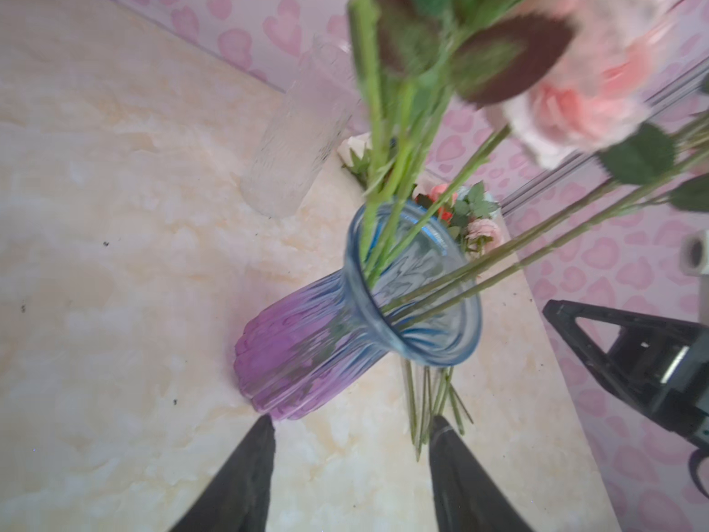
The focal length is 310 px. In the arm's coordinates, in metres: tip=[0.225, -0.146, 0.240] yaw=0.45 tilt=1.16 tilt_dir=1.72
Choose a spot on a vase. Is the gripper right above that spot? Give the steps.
Vase: at (319, 335)
Going straight down, the gripper lands at: (187, 468)
Gap right in the picture ~ 0.046 m
Gap up in the picture ~ 0.074 m
Picture right, in the arm's axes = (cos(yaw), sin(yaw)) = (cos(0.45), sin(0.45)) = (0.900, 0.435)
Picture up, in the arm's axes = (-sin(yaw), cos(yaw)) = (-0.435, 0.900)
Move = gap right * picture right + gap up * picture up = 0.046 * (0.900, 0.435) + 0.074 * (-0.435, 0.900) = (0.009, 0.087) m
New position = tip + move = (0.225, -0.146) + (0.009, 0.087) = (0.234, -0.059) m
Distance to move = sqrt(0.009**2 + 0.087**2) = 0.087 m
Lined up (within 0.02 m)? 0.087 >= 0.02, so no
